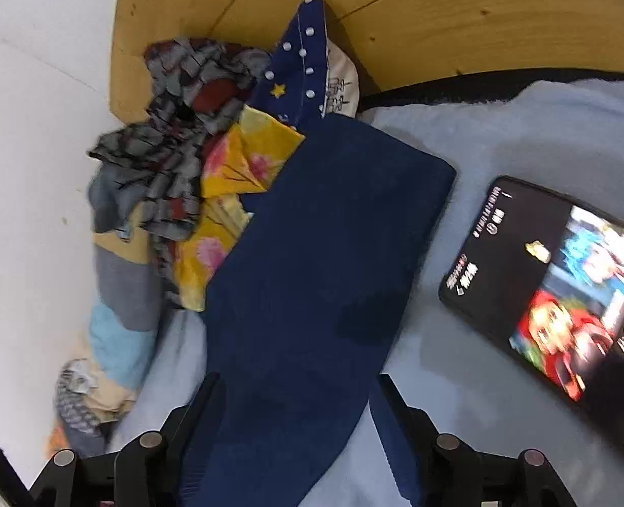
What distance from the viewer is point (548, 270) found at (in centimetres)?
8.8

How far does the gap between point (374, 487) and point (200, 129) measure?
359 mm

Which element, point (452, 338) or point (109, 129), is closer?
point (452, 338)

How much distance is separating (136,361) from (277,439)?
0.39m

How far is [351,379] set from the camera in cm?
15.8

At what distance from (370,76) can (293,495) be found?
34.4 cm

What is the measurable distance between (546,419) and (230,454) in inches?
8.64

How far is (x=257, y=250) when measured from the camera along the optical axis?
217mm

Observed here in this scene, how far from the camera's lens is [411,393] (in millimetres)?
122

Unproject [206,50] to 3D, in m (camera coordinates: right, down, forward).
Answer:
(-0.116, -0.239, 0.290)

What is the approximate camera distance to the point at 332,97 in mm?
249

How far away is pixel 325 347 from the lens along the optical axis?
0.576 ft

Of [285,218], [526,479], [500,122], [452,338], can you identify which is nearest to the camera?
[526,479]

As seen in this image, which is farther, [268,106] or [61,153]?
[61,153]

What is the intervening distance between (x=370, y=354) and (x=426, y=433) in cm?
8.7

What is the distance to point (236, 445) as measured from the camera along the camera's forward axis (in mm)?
199

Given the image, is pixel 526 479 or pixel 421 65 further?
pixel 421 65

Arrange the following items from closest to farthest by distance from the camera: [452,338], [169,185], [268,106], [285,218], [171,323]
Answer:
[452,338] → [285,218] → [268,106] → [169,185] → [171,323]

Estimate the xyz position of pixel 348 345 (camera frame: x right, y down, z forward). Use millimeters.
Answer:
(21, 51, 167)

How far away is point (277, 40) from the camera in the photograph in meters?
0.28

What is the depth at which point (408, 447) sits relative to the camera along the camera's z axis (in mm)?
66

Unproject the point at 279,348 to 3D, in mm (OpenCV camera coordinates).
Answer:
(-21, 61, 195)

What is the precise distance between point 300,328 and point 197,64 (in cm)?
30.8
